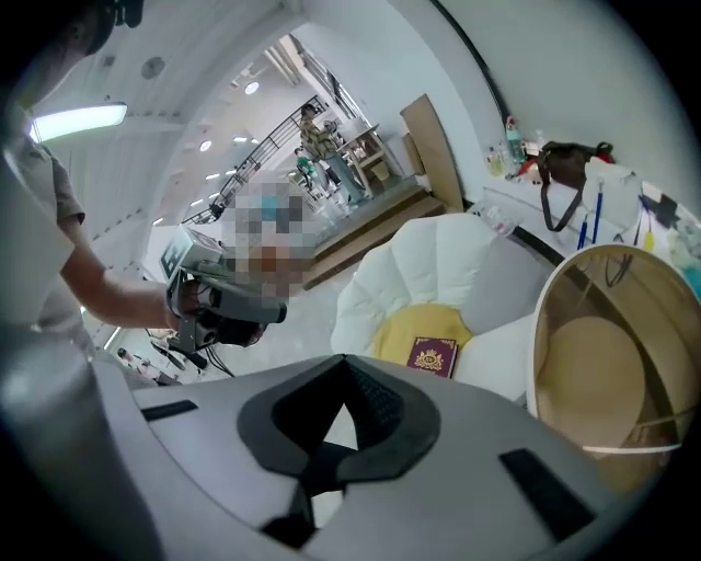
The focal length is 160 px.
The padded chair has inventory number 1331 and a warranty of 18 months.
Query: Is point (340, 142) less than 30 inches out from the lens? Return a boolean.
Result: False
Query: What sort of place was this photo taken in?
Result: It is a large, bright indoor space with white walls, ceiling lights and some steps.
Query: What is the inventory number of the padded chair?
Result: It's 1331.
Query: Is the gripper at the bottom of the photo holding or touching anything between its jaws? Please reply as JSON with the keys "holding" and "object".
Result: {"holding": false, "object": null}
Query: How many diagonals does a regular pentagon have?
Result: A regular pentagon has five diagonals.
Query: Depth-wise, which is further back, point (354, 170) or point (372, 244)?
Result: I think point (354, 170).
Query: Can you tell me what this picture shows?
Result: A wide-angle view over a gripper shows a white padded chair with a dark red booklet on its yellow seat, a round bin-like container beside it, and people in the background.
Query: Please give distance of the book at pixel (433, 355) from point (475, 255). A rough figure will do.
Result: approx 15 inches
